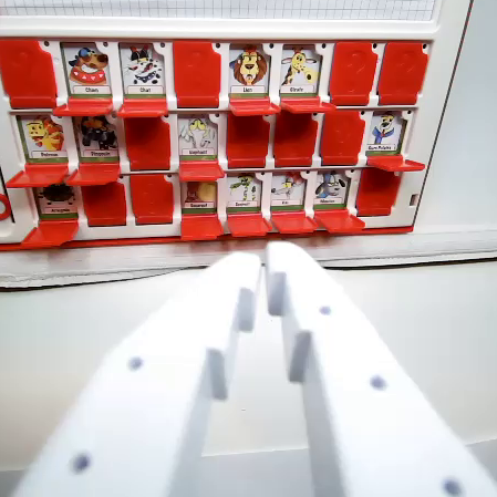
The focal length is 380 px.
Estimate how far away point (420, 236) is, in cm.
30.2
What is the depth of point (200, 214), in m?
0.274
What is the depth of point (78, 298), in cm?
27.6
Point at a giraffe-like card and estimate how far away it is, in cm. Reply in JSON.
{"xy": [298, 72], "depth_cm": 23.9}
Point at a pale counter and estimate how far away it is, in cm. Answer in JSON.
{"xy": [485, 331], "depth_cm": 28.7}
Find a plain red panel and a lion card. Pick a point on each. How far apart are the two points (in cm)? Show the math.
Plain red panel: at (196, 73), depth ≈ 22.8 cm
Lion card: at (248, 70), depth ≈ 23.5 cm
Gap across the image ≈ 3.2 cm
Depth gap = 23.5 − 22.8 = 0.7 cm
Distance = √(gap across the image² + depth gap²) = √(3.2² + 0.7²) = 3.3 cm
